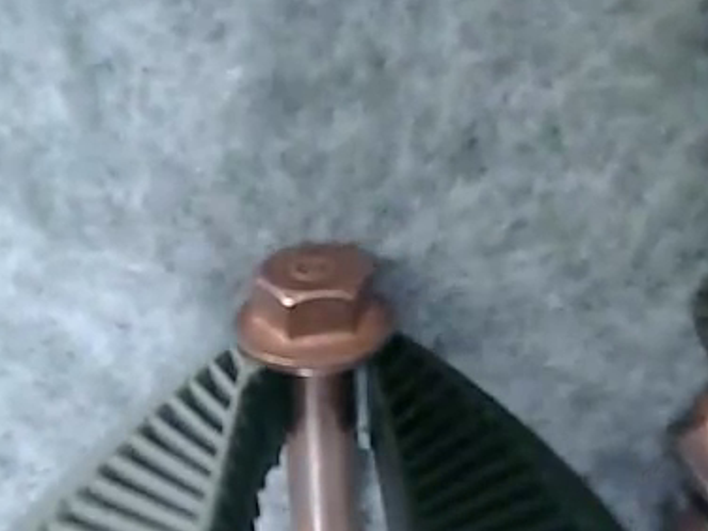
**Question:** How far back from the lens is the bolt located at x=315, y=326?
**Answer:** 4.3 inches

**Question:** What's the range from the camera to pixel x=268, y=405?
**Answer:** 4.4 inches

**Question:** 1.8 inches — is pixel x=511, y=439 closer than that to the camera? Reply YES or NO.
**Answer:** NO

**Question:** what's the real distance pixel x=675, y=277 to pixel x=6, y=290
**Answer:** 3.8 inches

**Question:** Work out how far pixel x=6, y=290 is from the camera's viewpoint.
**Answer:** 5.0 inches

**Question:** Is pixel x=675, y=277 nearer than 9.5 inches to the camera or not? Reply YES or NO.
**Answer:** YES

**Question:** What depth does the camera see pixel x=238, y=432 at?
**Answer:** 4.0 inches

